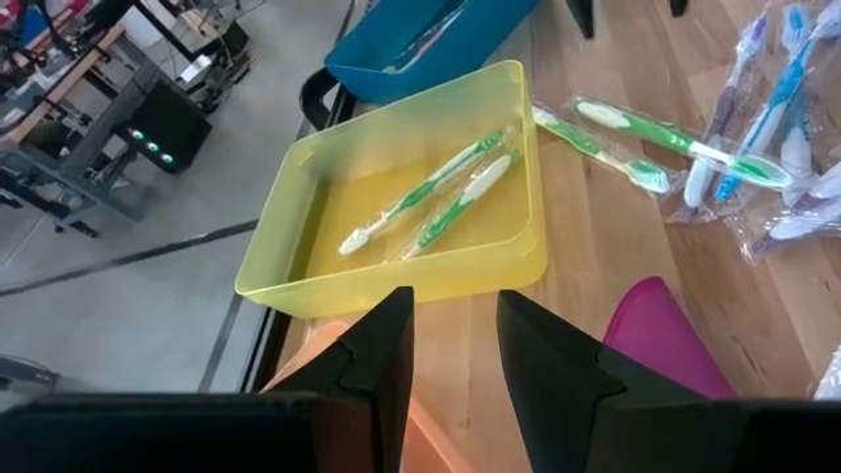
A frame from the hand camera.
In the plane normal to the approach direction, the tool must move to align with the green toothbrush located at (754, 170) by 18.1 cm right and 1.1 cm up.
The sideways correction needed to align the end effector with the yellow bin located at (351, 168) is 9.0 cm left.
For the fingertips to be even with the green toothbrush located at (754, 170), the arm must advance 14.6 cm.
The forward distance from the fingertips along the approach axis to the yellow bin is 37.1 cm.
